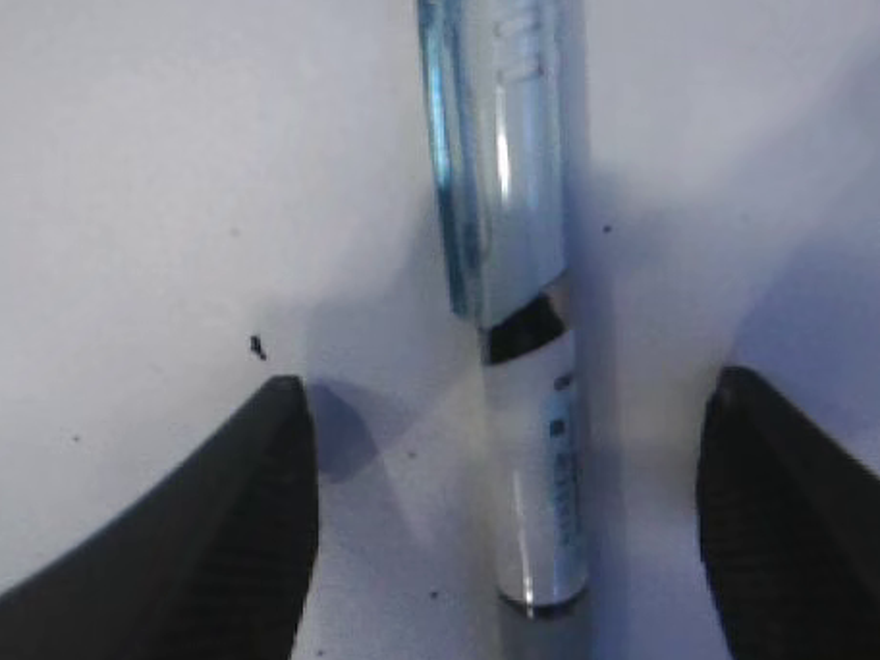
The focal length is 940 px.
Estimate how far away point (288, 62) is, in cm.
11.6
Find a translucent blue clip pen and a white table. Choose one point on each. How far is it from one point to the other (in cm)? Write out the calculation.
Translucent blue clip pen: at (512, 219), depth ≈ 11.2 cm
White table: at (124, 64), depth ≈ 11.7 cm
Offset in the image plane ≈ 5.1 cm
Depth offset = 11.7 − 11.2 = 0.5 cm
Straight-line distance = √(offset in the image plane² + depth offset²) = √(5.1² + 0.5²) = 5.1 cm
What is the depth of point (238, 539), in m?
0.09
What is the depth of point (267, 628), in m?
0.10
